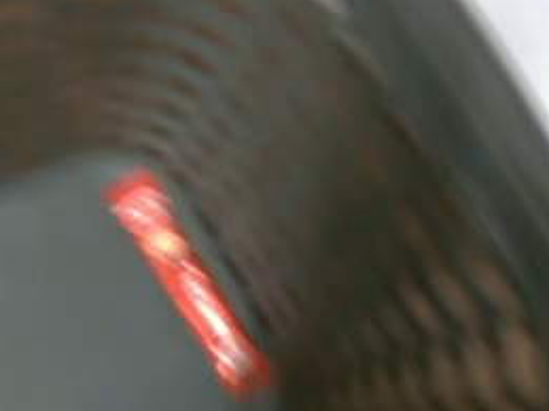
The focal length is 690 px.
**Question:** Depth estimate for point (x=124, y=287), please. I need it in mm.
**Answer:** 421

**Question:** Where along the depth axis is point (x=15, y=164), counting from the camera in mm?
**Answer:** 386

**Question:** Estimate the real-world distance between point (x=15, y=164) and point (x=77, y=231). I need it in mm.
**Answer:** 59

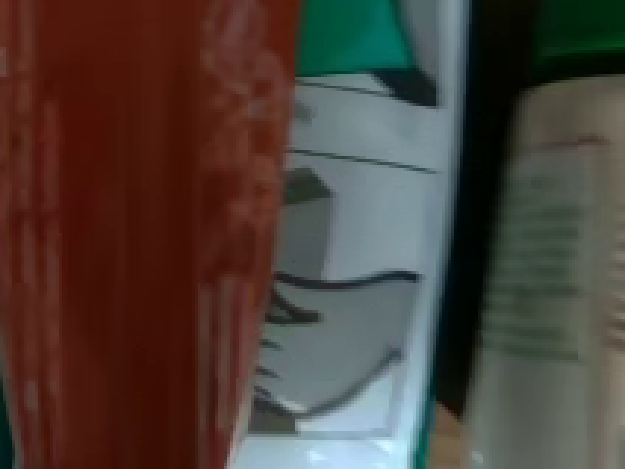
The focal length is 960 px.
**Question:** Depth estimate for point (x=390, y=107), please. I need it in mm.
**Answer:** 138

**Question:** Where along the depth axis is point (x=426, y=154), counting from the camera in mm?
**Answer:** 142

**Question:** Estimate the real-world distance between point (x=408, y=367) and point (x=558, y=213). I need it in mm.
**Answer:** 34

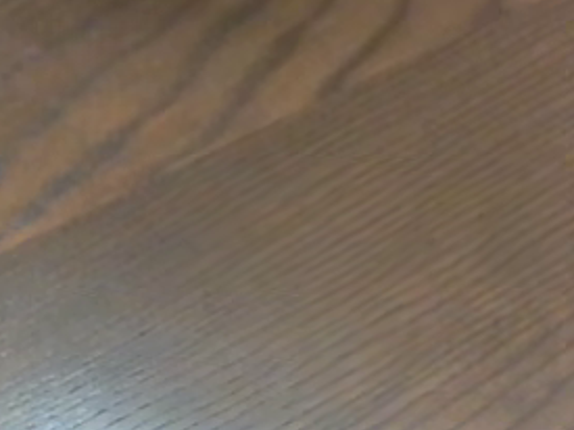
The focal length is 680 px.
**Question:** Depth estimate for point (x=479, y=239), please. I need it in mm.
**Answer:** 284

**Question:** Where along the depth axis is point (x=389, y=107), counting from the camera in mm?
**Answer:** 277

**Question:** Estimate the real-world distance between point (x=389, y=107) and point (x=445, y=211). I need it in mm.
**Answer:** 46

